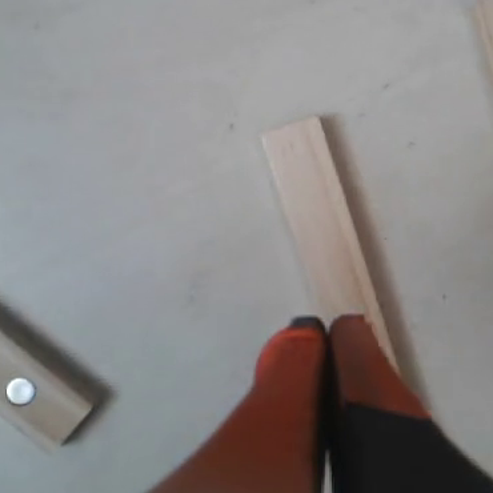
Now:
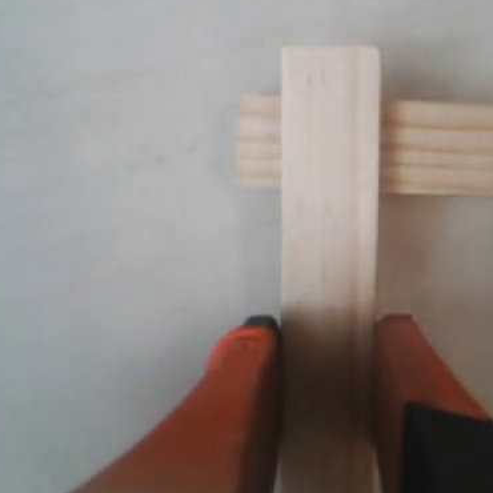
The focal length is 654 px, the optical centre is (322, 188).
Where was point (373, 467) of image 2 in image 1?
on the gripper
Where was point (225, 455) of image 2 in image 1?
on the gripper
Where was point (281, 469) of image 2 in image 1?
on the gripper
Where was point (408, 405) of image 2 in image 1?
on the gripper
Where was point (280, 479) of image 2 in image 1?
on the gripper
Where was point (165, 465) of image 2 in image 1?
on the gripper
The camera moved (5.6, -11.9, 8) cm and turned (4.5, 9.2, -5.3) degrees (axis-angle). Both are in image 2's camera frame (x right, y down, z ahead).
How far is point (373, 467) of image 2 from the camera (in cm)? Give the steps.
Same point in image 1: it moves with the camera, so can't triangulate
Depth by eye ≈ 7.1 cm
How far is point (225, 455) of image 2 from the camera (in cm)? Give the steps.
Same point in image 1: it moves with the camera, so can't triangulate
Depth by eye ≈ 7.2 cm
